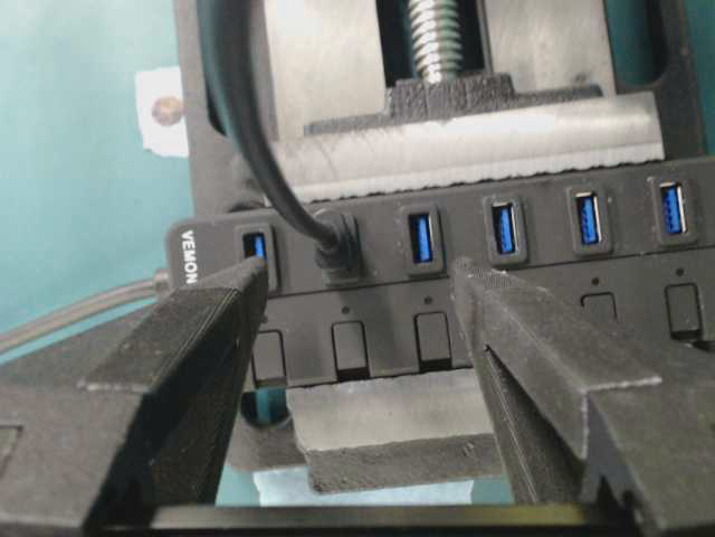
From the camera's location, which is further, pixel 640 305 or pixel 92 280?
pixel 92 280

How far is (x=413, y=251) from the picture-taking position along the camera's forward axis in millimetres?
179

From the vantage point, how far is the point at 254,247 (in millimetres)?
183

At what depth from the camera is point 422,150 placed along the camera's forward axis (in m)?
0.182

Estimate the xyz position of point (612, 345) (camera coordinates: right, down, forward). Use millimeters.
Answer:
(36, 9, 100)

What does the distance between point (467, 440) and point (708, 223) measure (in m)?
0.080

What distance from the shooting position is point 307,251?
181 mm

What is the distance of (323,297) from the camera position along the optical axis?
18.0 cm

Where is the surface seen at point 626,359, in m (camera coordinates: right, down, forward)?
(0.036, 0.011, 0.094)

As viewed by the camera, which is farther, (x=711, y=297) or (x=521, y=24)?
(x=521, y=24)

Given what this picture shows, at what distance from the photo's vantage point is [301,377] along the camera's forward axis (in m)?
0.180

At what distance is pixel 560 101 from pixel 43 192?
167 mm

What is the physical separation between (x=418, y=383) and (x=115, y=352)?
0.097m

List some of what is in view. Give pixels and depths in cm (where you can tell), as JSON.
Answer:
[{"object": "fixed hub", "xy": [541, 282]}, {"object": "USB", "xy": [336, 255], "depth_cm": 16.0}]

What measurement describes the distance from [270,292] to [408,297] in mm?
34

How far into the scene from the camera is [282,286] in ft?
0.593

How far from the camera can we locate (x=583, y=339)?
103 mm

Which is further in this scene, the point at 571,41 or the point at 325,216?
the point at 571,41
